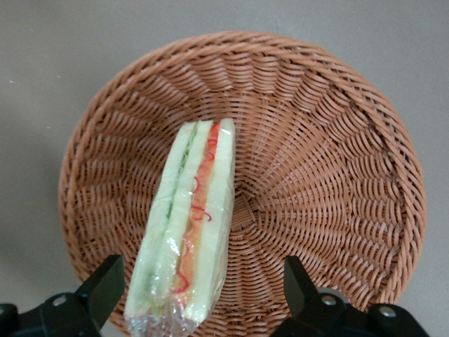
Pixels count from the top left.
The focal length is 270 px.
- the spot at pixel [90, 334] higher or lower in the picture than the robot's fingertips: lower
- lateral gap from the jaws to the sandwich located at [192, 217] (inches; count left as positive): 0.4
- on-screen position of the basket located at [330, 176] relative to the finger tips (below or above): above
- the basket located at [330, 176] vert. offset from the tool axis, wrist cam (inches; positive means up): 1.3
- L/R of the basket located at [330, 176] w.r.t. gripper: right
